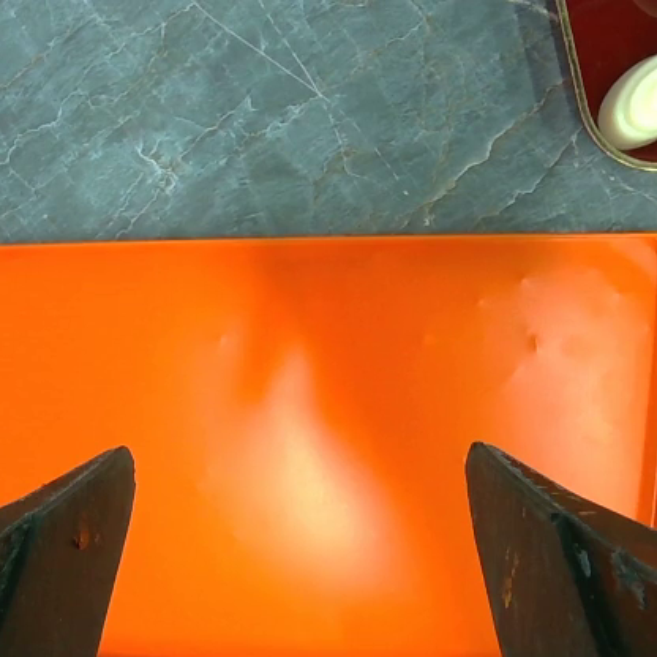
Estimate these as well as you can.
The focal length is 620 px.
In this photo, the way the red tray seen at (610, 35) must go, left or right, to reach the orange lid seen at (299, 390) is left.
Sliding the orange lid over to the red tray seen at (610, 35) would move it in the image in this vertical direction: up.
